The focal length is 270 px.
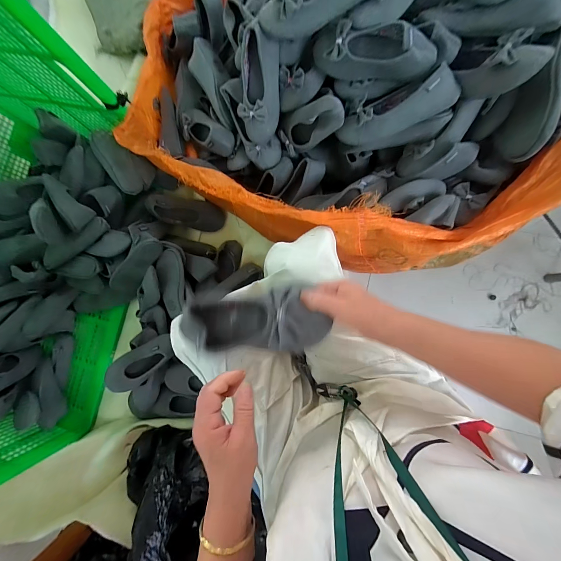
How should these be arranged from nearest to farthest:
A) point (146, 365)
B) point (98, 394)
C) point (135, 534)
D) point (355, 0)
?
point (355, 0)
point (135, 534)
point (146, 365)
point (98, 394)

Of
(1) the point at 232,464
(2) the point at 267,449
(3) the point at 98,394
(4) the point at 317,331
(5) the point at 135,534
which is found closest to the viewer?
(1) the point at 232,464

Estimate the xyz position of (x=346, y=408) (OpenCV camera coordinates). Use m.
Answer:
(0.095, 0.184, 0.389)

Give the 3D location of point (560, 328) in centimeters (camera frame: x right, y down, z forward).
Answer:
(84.4, 14.4, 81.4)

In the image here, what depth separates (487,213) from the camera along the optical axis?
1.973 ft

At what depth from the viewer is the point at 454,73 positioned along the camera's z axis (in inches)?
21.05

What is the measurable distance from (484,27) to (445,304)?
26.59 inches

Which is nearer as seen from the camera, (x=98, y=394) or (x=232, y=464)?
(x=232, y=464)

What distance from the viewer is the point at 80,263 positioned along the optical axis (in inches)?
32.00

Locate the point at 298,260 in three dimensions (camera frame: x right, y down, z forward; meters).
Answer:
(0.032, -0.035, 0.467)

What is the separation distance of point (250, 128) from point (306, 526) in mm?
760

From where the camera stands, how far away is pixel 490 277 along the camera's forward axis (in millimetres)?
841

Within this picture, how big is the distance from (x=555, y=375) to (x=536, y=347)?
0.101 feet

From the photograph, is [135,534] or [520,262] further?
[520,262]

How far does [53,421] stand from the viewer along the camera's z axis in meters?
0.88

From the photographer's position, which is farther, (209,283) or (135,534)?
(209,283)

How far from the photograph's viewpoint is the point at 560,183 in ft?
1.74

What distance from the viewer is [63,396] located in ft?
3.00

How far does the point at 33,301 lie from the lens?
0.88 metres

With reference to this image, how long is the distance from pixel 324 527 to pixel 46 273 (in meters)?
0.99

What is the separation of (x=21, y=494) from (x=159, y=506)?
0.84m

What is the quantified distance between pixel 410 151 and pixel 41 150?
3.376ft

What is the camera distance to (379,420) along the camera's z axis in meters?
0.32
